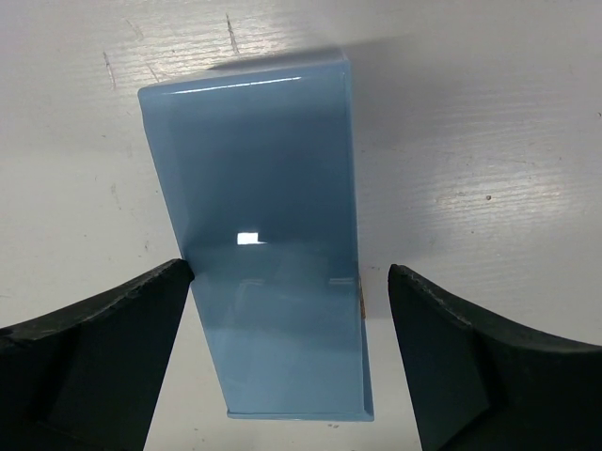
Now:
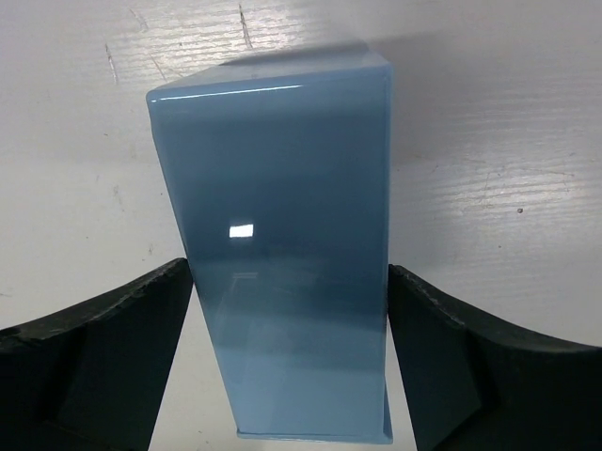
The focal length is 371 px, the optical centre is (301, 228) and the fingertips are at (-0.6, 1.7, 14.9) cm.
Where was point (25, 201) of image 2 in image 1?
[25, 202]
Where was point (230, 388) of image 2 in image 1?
[222, 375]
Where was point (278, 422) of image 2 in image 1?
[268, 402]
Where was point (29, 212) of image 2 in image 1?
[28, 213]
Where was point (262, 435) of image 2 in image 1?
[252, 415]
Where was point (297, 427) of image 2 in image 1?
[285, 407]
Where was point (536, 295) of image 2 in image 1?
[509, 278]
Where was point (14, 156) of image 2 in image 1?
[14, 159]
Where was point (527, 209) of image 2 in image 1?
[495, 196]
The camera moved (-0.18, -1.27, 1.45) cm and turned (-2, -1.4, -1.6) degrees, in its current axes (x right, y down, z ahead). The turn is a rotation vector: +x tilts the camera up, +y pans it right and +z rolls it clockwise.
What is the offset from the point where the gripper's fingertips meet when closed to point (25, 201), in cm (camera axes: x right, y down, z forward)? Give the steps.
In image 1: (25, 202)
Lens distortion: small
Without the rotation = (25, 202) rotated by (2, 1.4, 1.6) degrees = (39, 182)
Disparity in y = 182 - 201 = -19 px
Pixels from centre = 182 - 228 = -46 px
Depth = (focal length * move down - pixels from centre * move ahead) / disparity = (371 * (-1.27) - (-46) * 1.45) / (-19) = (-471.17 - (-66.7)) / (-19) = -404.47 / (-19) = 21.3 cm
Right of the camera ≈ -16.0 cm
Down from the camera ≈ -1.6 cm
Offset = (right, down, depth) - fingertips = (-16.0, -1.6, 21.3) - (-0.6, 1.7, 14.9) = (-15.4, -3.3, 6.4) cm
Between the fingers? no
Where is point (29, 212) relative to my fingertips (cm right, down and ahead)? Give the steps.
In image 1: (28, 213)
Lens distortion: small
Without the rotation = (28, 213) rotated by (2, 1.4, 1.6) degrees = (42, 193)
Disparity in y = 193 - 212 = -19 px
Pixels from centre = 193 - 228 = -35 px
Depth = (focal length * move down - pixels from centre * move ahead) / disparity = (371 * (-1.27) - (-35) * 1.45) / (-19) = (-471.17 - (-50.75)) / (-19) = -420.42 / (-19) = 22.1 cm
Right of the camera ≈ -16.4 cm
Down from the camera ≈ -1.0 cm
Offset = (right, down, depth) - fingertips = (-16.4, -1.0, 22.1) - (-0.6, 1.7, 14.9) = (-15.8, -2.7, 7.2) cm
Between the fingers? no
